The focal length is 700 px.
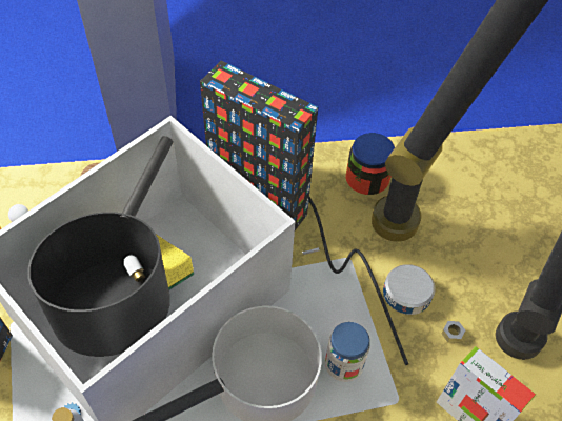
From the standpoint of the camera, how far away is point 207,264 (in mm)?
1280

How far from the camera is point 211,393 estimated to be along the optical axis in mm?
1047

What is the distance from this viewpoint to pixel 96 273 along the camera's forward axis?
1159mm

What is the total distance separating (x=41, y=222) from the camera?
3.621ft

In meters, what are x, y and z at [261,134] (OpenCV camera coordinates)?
(-0.032, -0.123, 1.142)

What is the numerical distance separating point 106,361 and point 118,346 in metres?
0.153

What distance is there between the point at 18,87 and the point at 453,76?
1969mm

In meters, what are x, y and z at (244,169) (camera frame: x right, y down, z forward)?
(-0.065, -0.072, 1.251)

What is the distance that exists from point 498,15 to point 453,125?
0.710 feet

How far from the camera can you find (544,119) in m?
2.493

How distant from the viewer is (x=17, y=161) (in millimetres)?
2337

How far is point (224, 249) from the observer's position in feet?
4.263

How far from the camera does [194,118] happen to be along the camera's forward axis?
2464 mm

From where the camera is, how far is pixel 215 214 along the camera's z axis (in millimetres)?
1291

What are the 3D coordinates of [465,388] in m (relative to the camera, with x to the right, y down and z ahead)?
(0.270, 0.262, 1.050)
